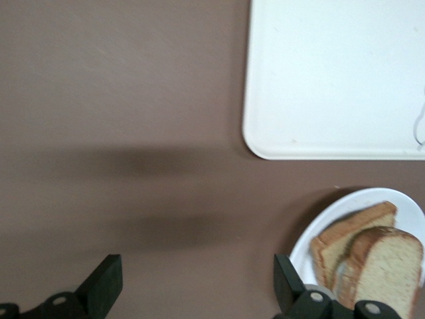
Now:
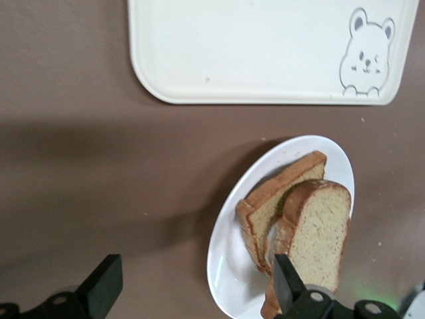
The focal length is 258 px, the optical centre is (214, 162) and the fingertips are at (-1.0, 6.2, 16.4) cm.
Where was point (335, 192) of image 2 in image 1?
[404, 241]
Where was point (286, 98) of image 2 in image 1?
[360, 154]
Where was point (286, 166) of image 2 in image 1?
[356, 212]
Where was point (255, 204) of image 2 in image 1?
[326, 241]
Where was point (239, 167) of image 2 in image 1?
[314, 209]
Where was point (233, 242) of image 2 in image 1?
[304, 272]
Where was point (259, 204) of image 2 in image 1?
[330, 242]
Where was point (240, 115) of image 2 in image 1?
[318, 167]
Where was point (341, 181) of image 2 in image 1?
[412, 232]
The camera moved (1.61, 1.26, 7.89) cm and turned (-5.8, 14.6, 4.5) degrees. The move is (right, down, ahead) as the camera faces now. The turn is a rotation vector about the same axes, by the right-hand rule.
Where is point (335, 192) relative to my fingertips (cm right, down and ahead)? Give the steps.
Same point in image 1: (404, 241)
Lens distortion: small, but the point shifts too little to triangulate reliably
Depth ≈ 26.5 cm
Right of the camera = (x − centre x) × depth / focal length = (335 − 214) × 26.5 / 258 = 12.4 cm
Down from the camera = (y − centre y) × depth / focal length = (192 − 162) × 26.5 / 258 = 3.1 cm
From the fingertips = (right, down, depth) − fingertips = (12.4, 3.1, 26.5) − (-1.0, 6.2, 16.4) = (13.4, -3.1, 10.1) cm
Would closing now pinch that exact spot? no
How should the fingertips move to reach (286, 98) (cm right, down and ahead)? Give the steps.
Same point in image 1: (360, 154)
Lens distortion: small
With the camera's turn undone = (360, 154) rotated by (5.8, -14.6, -4.5) degrees = (282, 122)
Disparity in y = 122 − 98 = 24 px
Pixels from centre = 122 − 162 = -40 px
Depth = (focal length × move down − pixels from centre × move ahead) / disparity = (258 × 1.26 − (-40) × 7.89) / 24 = (325.08 − (-315.6)) / 24 = 640.68 / 24 = 26.7 cm
Right of the camera = (x − centre x) × depth / focal length = (286 − 214) × 26.7 / 258 = 7.5 cm
Down from the camera = (y − centre y) × depth / focal length = (98 − 162) × 26.7 / 258 = -6.6 cm
From the fingertips = (right, down, depth) − fingertips = (7.5, -6.6, 26.7) − (-1.0, 6.2, 16.4) = (8.5, -12.8, 10.3) cm
Would closing now pinch that exact spot? no
